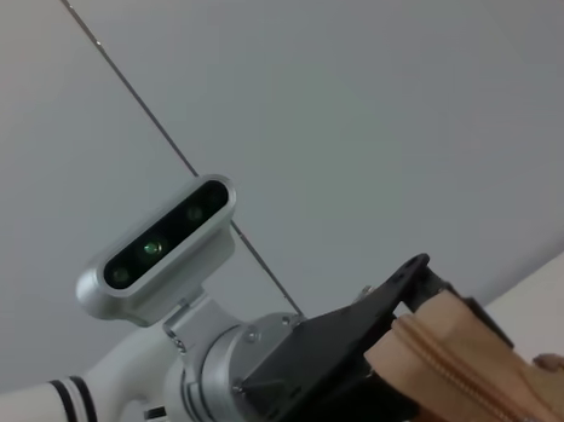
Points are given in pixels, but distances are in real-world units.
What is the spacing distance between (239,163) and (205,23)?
14.0 centimetres

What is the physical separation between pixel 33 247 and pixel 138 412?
0.202 meters

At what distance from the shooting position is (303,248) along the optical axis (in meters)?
0.759

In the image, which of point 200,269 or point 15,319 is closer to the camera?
point 200,269

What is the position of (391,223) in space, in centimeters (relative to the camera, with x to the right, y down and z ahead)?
(11.4, 1.3, 76.7)

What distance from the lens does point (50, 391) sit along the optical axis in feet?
1.416

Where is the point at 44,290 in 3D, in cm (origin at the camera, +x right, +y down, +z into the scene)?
(-23.7, 8.0, 72.6)

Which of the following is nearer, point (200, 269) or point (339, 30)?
point (200, 269)

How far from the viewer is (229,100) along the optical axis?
72.0cm

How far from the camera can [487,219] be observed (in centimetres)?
77.9

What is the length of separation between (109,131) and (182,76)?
88 millimetres

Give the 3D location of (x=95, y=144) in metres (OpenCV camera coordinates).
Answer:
(-0.182, -0.065, 0.707)

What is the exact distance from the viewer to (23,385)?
73.9cm

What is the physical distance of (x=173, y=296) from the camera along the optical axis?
1.288ft

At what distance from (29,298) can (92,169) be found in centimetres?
14.4

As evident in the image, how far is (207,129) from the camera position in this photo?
28.41 inches

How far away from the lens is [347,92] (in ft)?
2.417

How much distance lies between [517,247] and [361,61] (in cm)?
25.8

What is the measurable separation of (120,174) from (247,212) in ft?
0.434

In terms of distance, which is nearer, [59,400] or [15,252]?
[59,400]

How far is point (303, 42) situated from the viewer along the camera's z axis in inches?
28.36
